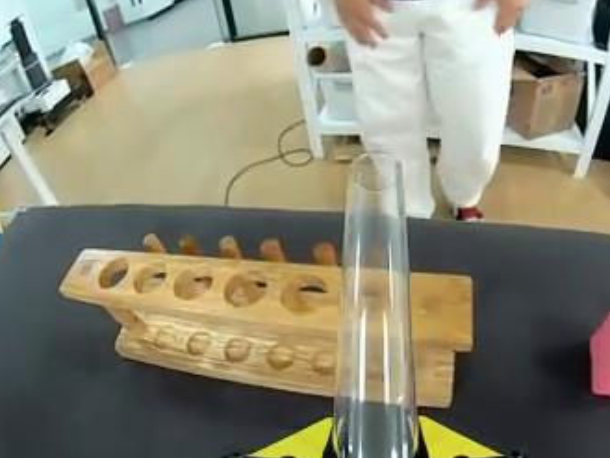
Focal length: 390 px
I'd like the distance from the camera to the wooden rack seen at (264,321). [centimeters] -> 16.9 centimeters
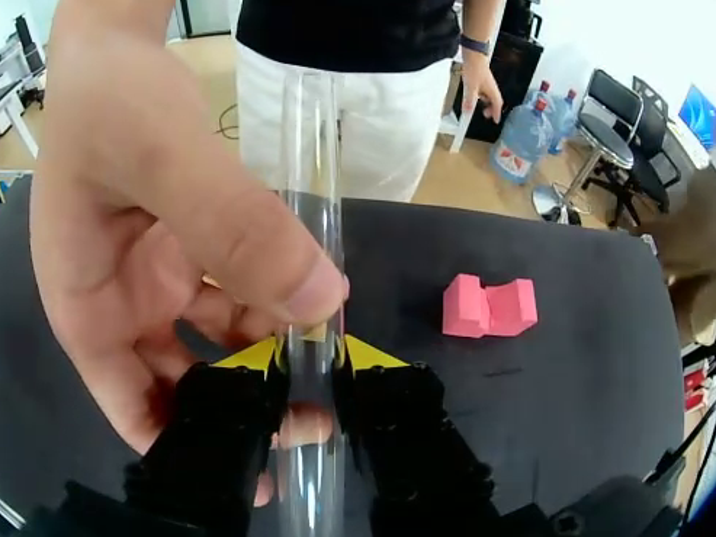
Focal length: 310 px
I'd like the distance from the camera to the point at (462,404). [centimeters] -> 23.2 centimeters
